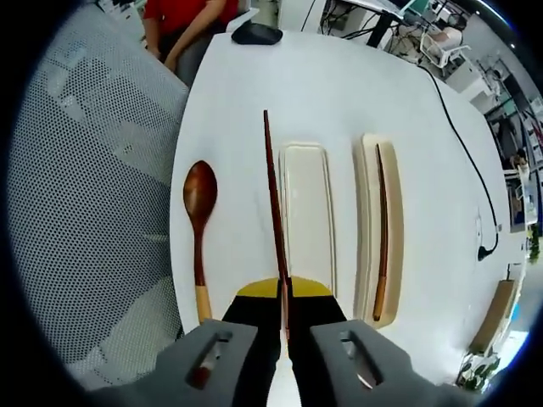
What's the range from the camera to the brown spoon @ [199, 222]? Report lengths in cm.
18
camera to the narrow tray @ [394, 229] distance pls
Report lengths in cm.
19
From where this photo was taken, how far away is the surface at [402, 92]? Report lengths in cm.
26
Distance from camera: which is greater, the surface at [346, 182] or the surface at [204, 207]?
surface at [346, 182]
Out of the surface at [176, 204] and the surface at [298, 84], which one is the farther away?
surface at [298, 84]
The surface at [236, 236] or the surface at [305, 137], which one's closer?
surface at [236, 236]
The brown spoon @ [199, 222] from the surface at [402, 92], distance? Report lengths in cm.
43
